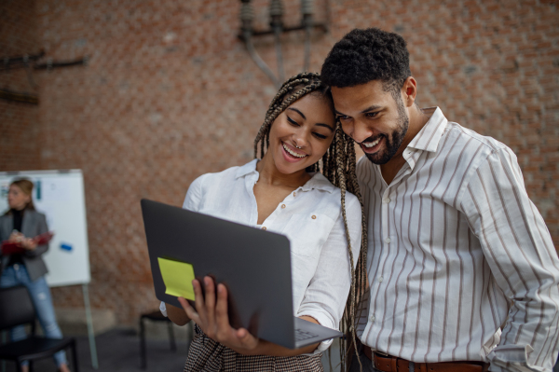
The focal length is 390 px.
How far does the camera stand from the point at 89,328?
3707mm

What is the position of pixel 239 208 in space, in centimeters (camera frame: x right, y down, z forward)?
(-14, 8, 138)

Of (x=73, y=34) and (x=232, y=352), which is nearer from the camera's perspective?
(x=232, y=352)

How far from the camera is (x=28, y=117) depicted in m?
5.03

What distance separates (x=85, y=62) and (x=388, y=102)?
4.66 meters

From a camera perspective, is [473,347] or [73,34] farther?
[73,34]

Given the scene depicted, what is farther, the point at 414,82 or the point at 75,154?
the point at 75,154

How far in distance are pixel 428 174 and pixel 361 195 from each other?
346mm

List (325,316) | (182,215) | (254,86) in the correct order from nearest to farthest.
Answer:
1. (182,215)
2. (325,316)
3. (254,86)

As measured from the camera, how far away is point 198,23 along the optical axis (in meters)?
4.34

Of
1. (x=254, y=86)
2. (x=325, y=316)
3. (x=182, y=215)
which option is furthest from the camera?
(x=254, y=86)

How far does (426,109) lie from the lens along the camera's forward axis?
1.39 metres

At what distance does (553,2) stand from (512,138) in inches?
46.6

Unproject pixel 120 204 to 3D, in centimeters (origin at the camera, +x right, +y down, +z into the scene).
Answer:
(-192, 22, 471)

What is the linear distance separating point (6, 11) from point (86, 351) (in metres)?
4.22

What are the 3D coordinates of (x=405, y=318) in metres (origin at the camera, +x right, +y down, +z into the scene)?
(0.39, 0.41, 1.20)

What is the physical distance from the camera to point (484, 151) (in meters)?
1.09

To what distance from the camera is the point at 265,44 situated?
4.15 metres

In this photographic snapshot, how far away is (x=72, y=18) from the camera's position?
484 cm

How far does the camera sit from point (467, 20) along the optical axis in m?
3.54

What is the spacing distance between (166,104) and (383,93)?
12.3ft

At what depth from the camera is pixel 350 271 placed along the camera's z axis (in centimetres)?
129

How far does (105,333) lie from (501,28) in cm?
529
